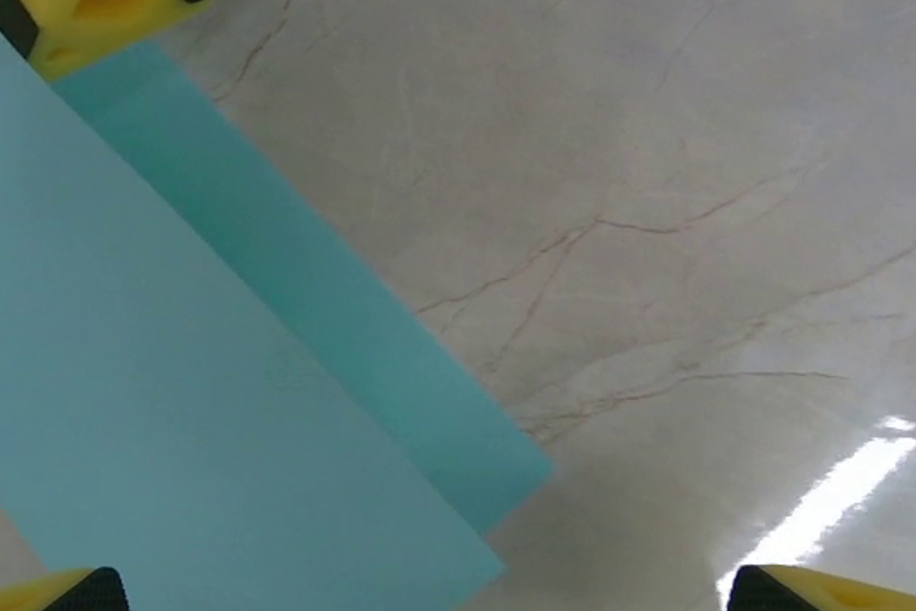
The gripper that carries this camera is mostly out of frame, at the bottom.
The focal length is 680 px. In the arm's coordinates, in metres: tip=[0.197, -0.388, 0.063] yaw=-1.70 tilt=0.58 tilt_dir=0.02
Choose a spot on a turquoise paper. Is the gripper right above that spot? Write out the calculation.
Turquoise paper: pixel (132, 96)
Spot straight below the gripper: (445, 545)
Error right in the picture ≈ -0.070 m
Error up in the picture ≈ 0.100 m
Picture right, in the arm's axes = (cos(yaw), sin(yaw)) = (cos(-1.70), sin(-1.70)) = (-0.129, -0.992)
Picture up, in the arm's axes = (-sin(yaw), cos(yaw)) = (0.992, -0.129)
Move = error right · picture right + error up · picture up = -0.070 · (-0.129, -0.992) + 0.100 · (0.992, -0.129) = (0.108, 0.057) m
New position = tip + move = (0.197, -0.388) + (0.108, 0.057) = (0.305, -0.331) m
Length of the move = √(0.108² + 0.057²) = 0.122 m
Lined up (within 0.02 m)? 0.122 ≥ 0.02, so no
